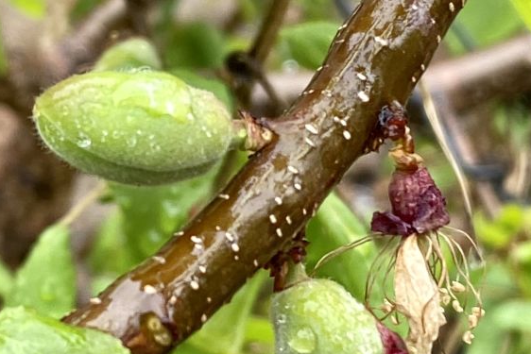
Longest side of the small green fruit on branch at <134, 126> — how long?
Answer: 19 mm
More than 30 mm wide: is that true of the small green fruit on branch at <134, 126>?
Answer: no
